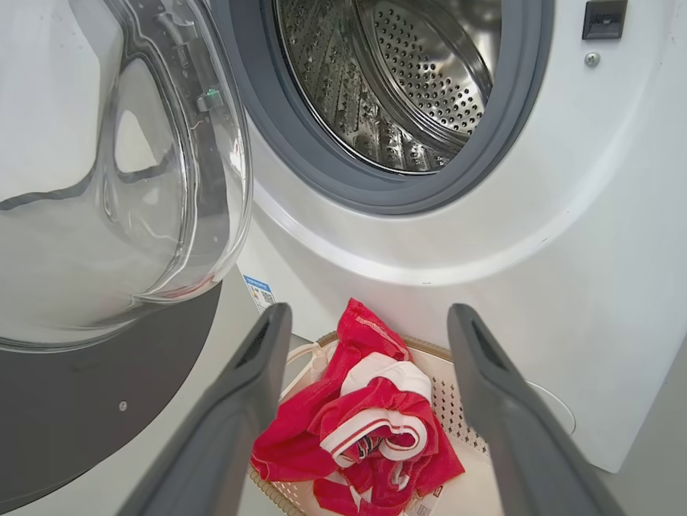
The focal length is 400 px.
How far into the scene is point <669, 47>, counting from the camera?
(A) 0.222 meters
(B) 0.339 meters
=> (A)
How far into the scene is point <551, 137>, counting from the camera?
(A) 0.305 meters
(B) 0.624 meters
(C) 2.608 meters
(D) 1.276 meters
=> (A)
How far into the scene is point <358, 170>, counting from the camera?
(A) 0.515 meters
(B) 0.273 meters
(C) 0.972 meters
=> (A)
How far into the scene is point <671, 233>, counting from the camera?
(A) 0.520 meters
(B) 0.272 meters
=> (B)
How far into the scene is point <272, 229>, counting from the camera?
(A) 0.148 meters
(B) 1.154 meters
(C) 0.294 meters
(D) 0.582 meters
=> (D)
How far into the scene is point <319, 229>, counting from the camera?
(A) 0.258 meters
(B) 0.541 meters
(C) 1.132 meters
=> (B)
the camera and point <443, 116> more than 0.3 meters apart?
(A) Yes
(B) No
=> (A)
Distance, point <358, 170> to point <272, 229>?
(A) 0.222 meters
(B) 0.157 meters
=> (B)
